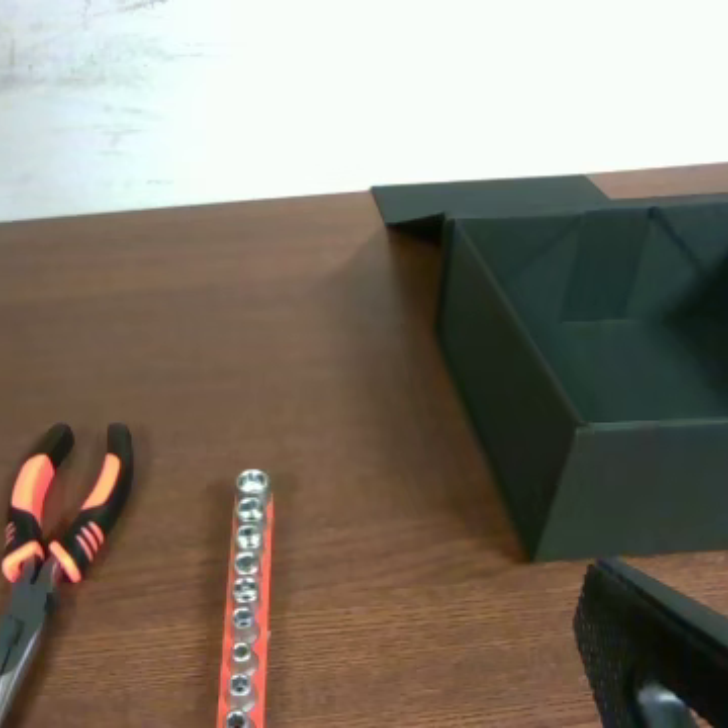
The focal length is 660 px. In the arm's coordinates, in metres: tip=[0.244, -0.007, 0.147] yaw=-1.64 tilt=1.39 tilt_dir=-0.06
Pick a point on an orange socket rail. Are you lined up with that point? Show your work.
Orange socket rail: at (245, 595)
Where the gripper would land if it went straight down: below the picture
Gap right in the picture ≈ -0.016 m
Gap up in the picture ≈ 0.099 m
Picture right, in the arm's axes = (cos(yaw), sin(yaw)) = (cos(-1.64), sin(-1.64)) = (-0.069, -0.998)
Picture up, in the arm's axes = (-sin(yaw), cos(yaw)) = (0.998, -0.069)
Move = gap right × picture right + gap up × picture up = -0.016 × (-0.069, -0.998) + 0.099 × (0.998, -0.069) = (0.100, 0.009) m
New position = tip + move = (0.244, -0.007) + (0.100, 0.009) = (0.344, 0.002) m
Distance to move = √(0.100² + 0.009²) = 0.100 m
Lined up (within 0.02 m)? 0.100 ≥ 0.02, so no
